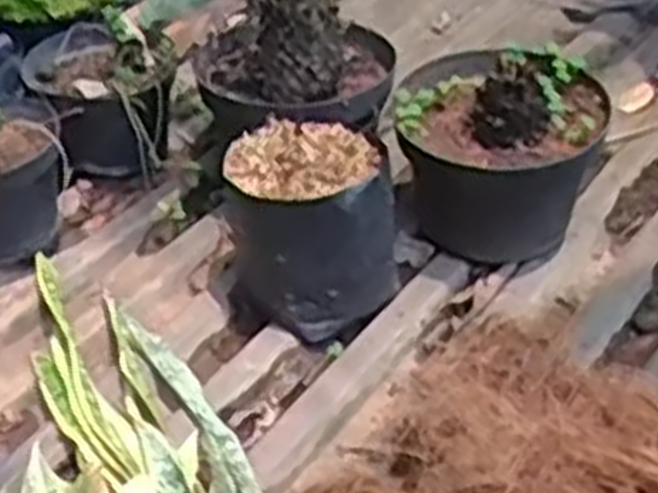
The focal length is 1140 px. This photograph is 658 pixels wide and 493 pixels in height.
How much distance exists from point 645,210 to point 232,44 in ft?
1.619

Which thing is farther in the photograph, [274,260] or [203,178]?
[203,178]

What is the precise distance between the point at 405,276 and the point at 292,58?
255 millimetres

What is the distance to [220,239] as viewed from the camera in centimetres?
118.8

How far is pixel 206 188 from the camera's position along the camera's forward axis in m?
1.222

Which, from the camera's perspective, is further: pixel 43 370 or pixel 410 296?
pixel 410 296

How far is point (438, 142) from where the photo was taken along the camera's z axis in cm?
110.1

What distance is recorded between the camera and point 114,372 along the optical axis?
1026 mm

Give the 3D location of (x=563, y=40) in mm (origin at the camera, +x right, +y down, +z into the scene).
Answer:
(334, -293, 1617)

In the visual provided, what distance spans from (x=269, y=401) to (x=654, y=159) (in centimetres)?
57.2

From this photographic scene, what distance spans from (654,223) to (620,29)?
46.8 cm

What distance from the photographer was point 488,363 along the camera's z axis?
0.925 metres

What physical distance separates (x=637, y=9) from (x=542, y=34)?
0.157 metres

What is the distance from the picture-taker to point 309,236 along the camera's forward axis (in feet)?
3.361

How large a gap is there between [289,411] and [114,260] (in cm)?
28.0

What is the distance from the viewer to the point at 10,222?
1145mm

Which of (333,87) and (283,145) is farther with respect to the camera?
(333,87)

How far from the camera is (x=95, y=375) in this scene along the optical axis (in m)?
1.031

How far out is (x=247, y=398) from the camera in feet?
3.388

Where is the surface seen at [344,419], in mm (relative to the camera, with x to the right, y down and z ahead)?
(14, 157, 1031)

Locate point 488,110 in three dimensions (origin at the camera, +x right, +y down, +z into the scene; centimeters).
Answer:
(15.5, -13.3, 110.9)
